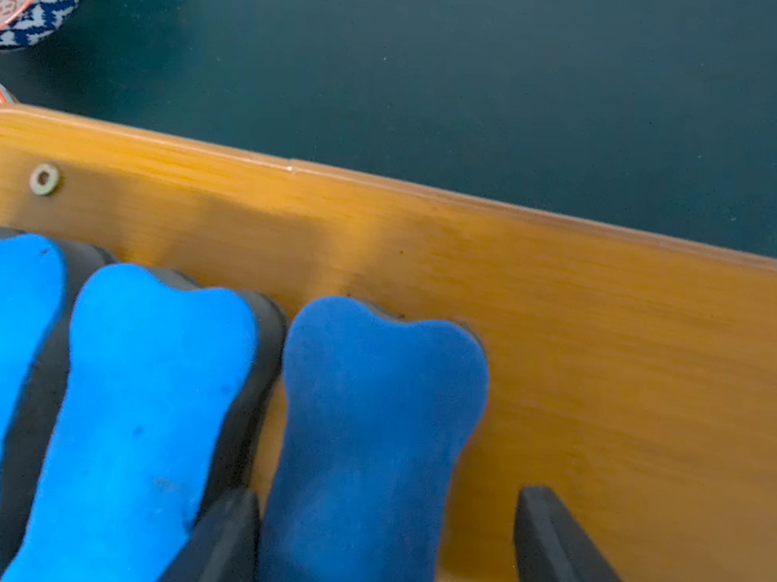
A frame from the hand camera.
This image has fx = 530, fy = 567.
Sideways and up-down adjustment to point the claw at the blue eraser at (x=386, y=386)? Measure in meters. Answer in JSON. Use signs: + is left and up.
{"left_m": 0.001, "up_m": 0.029}
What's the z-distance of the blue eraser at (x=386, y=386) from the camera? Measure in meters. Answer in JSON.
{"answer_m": 0.085}
